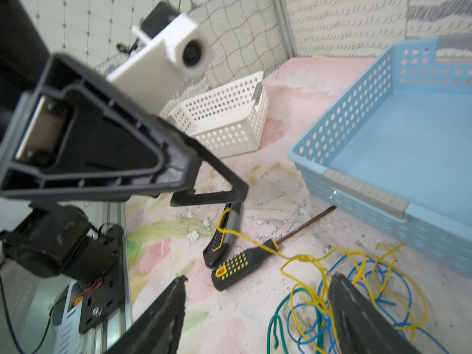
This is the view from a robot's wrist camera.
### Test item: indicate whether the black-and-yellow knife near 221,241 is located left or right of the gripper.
left

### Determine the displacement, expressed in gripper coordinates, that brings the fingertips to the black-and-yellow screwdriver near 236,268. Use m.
0.027 to the left / 0.125 down / 0.112 forward

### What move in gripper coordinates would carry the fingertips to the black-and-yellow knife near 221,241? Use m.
0.053 to the left / 0.125 down / 0.154 forward

